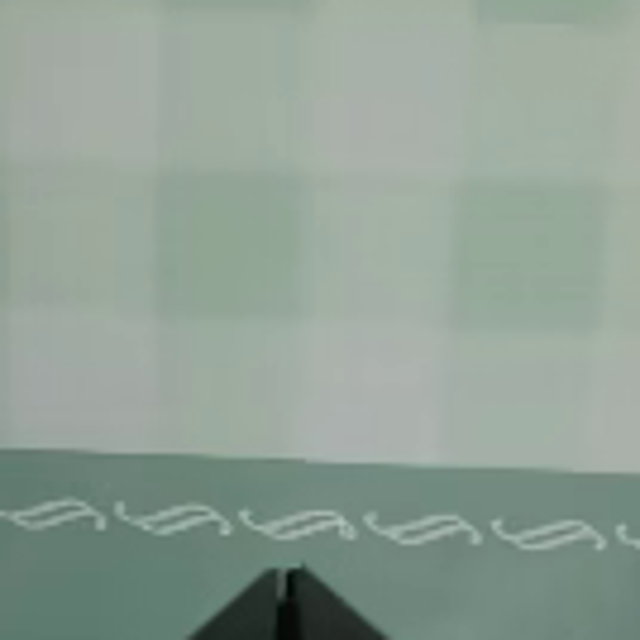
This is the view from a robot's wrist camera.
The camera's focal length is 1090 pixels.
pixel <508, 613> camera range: 32cm
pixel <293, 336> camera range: 31cm
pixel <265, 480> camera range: 32cm
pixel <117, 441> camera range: 31cm
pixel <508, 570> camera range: 32cm
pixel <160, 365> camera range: 31cm
